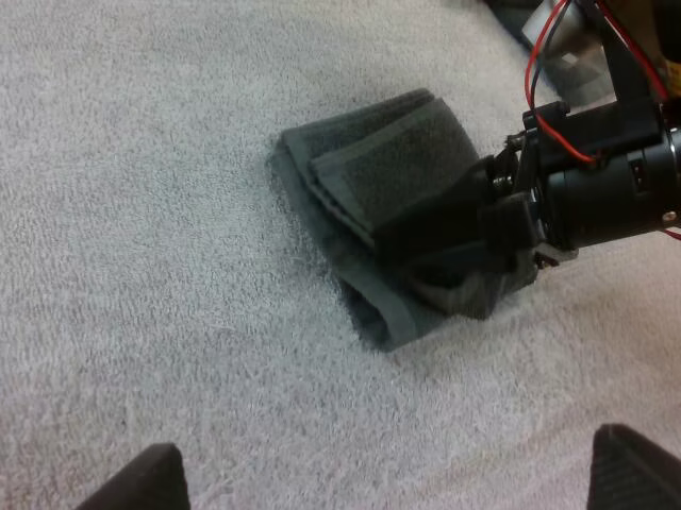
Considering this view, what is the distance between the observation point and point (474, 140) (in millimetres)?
487

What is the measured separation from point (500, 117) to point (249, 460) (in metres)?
0.33

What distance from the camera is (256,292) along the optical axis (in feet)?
1.16

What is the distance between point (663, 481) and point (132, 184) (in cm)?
30.4

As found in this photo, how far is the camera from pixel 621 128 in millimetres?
284

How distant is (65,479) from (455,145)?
310 millimetres

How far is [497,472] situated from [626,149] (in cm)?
21.1

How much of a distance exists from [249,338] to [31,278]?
107 mm

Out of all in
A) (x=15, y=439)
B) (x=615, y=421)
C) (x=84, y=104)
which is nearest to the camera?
(x=15, y=439)

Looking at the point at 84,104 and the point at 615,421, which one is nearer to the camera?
the point at 84,104

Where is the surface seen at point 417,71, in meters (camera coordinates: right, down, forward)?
(0.047, -0.144, 0.479)

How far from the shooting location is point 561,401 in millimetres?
443

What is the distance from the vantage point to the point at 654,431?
48.0 cm

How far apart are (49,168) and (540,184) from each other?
0.23 meters

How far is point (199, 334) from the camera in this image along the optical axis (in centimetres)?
33.0

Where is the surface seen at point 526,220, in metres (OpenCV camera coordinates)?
(0.072, -0.019, 0.273)

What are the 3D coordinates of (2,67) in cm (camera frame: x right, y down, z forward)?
(-17.4, -9.9, 32.2)

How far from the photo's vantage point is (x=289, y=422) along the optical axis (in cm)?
33.9

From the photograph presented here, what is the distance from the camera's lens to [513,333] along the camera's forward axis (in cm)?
44.2

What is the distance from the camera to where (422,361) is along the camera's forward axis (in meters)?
0.40

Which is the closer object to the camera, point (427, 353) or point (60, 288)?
point (60, 288)

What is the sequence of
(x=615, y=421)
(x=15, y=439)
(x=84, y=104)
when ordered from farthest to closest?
(x=615, y=421)
(x=84, y=104)
(x=15, y=439)

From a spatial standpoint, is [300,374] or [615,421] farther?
[615,421]
